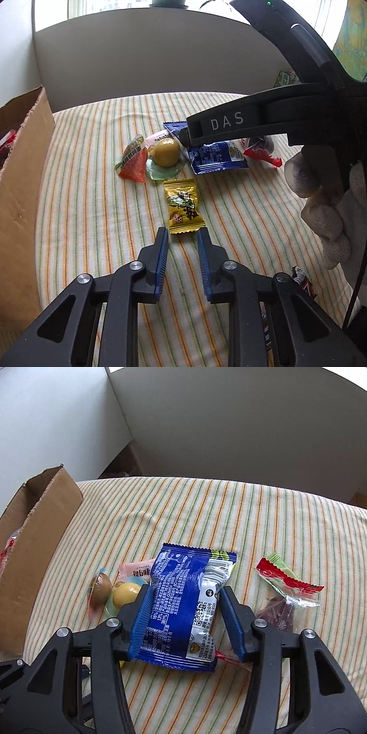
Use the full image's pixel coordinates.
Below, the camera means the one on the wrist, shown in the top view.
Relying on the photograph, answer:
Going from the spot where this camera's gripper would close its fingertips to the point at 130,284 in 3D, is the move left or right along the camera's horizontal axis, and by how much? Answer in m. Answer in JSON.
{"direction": "left", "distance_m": 0.022}

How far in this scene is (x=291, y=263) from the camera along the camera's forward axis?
11.7 centimetres

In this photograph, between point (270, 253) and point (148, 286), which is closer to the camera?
point (148, 286)

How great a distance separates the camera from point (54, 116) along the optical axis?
0.194 metres

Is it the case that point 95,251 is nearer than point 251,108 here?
No

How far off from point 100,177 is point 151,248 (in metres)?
0.091

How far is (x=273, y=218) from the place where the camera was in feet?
0.469

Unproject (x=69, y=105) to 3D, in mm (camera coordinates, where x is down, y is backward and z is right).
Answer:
(-313, -529, -453)

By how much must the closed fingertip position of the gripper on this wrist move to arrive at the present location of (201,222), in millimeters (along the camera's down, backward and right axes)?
(-8, 2, 15)

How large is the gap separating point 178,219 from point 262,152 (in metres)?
0.112

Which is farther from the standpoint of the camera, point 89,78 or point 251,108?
point 89,78

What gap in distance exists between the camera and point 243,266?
72 millimetres

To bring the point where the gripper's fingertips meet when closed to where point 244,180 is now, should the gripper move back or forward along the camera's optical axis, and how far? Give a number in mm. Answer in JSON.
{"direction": "forward", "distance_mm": 36}

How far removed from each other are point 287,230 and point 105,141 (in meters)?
0.207

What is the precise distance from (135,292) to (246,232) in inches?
3.99

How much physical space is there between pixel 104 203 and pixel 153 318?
0.096m

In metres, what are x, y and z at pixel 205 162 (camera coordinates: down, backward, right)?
(-0.018, -0.150, 0.019)

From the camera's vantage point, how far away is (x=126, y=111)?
0.691 ft

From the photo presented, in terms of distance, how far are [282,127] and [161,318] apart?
0.125 m

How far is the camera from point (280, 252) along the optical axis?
4.85 inches

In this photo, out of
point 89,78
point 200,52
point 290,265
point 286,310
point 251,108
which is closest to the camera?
point 286,310

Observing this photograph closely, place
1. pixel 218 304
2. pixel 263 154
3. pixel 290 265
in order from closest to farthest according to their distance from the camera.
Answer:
pixel 218 304
pixel 290 265
pixel 263 154

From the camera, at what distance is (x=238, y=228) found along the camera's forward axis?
0.134 m

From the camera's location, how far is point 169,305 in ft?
0.305

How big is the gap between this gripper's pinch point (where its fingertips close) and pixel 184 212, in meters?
0.015

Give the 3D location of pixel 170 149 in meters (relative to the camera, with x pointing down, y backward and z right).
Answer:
(-0.031, -0.156, -0.012)

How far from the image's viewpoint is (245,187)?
161mm
